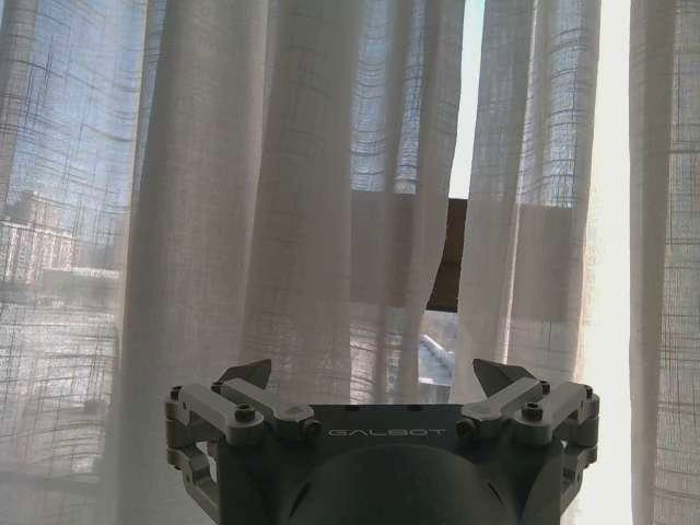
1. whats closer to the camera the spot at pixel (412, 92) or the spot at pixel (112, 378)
The spot at pixel (412, 92)
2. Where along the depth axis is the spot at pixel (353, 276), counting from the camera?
479 millimetres
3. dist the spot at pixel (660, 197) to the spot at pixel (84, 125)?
641 millimetres
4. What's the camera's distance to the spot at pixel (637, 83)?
422 millimetres
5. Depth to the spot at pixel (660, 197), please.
403 millimetres
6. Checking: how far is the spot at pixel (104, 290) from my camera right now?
535 millimetres
